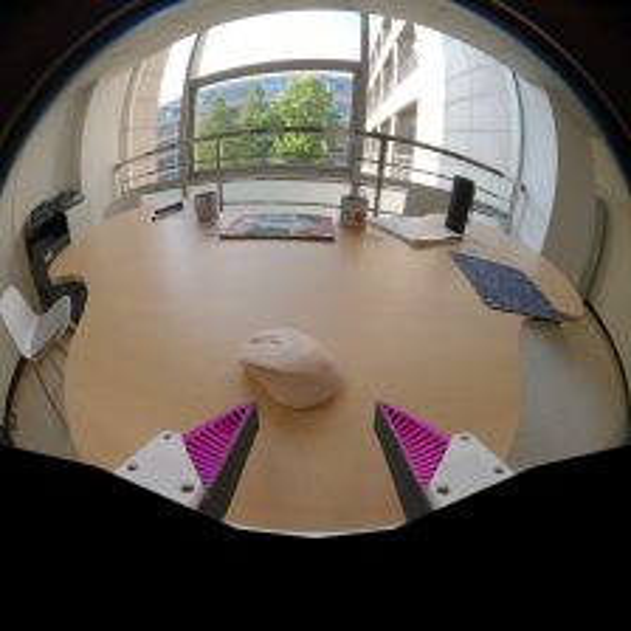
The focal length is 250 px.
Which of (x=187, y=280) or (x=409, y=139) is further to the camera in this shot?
(x=409, y=139)

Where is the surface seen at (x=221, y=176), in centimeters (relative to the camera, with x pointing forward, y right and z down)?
(173.0, -80.0, -117.0)

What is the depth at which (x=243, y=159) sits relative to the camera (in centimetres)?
169.6

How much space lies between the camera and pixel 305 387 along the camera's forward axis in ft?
0.701

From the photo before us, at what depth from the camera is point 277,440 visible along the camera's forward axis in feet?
0.632

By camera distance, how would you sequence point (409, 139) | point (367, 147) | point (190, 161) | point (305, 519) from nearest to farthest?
point (305, 519) < point (409, 139) < point (367, 147) < point (190, 161)

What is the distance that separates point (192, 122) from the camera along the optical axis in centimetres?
146.5

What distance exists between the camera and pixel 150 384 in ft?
0.724

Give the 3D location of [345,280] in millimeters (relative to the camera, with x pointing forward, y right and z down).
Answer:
(411, 49, -58)

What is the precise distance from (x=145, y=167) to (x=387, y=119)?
2.402 meters

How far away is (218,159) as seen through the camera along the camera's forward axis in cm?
161.4

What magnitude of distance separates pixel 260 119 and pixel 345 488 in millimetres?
2177

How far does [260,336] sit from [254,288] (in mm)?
149

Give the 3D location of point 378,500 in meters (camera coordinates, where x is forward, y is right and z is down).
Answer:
(0.150, 0.051, 0.149)

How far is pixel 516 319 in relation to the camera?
1.154 ft

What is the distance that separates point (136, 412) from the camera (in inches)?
7.44

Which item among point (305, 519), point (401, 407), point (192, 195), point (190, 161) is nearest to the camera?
point (305, 519)

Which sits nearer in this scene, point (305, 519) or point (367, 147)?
point (305, 519)

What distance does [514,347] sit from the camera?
0.292 meters

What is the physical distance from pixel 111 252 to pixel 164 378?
590mm

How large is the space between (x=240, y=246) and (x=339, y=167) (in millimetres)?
1618

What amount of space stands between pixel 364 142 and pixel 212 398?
195.5 centimetres

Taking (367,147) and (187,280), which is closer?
(187,280)
